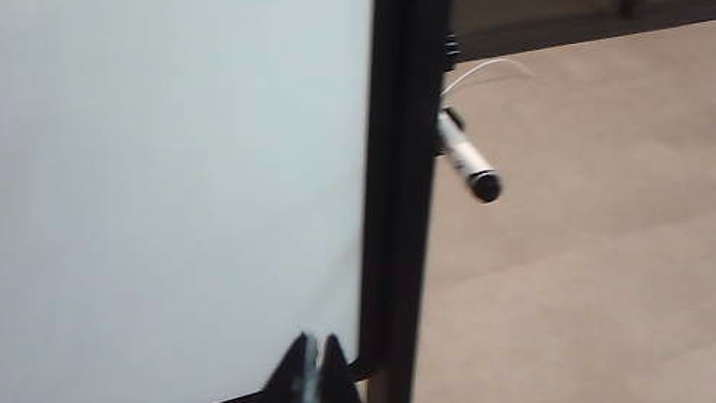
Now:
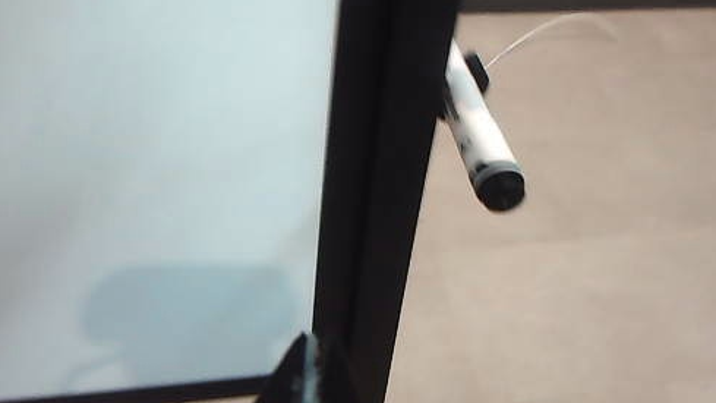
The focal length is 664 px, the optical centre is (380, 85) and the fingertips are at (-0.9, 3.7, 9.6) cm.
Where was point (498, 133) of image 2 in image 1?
[479, 153]
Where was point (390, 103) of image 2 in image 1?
[405, 148]
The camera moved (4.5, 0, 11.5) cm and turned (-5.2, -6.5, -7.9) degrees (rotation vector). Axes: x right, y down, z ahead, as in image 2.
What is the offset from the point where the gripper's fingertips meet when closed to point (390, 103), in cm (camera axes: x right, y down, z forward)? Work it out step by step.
Same point in image 1: (405, 148)
Lens distortion: small
Without the rotation = (405, 148) rotated by (5.2, 6.5, 7.9) degrees = (476, 96)
Disparity in x = 476 - 390 = 86 px
Pixels from centre = 476 - 380 = 96 px
Depth = (focal length * move right - pixels from centre * move ahead) / disparity = (664 * 4.5 - 96 * 11.5) / 86 = (2988 - 1104) / 86 = 1884 / 86 = 21.9 cm
Right of the camera = (x - centre x) * depth / focal length = (390 - 380) * 21.9 / 664 = 0.3 cm
Down from the camera = (y - centre y) * depth / focal length = (103 - 85) * 21.9 / 664 = 0.6 cm
From the fingertips = (right, down, depth) - fingertips = (0.3, 0.6, 21.9) - (-0.9, 3.7, 9.6) = (1.2, -3.1, 12.3) cm
Between the fingers? no
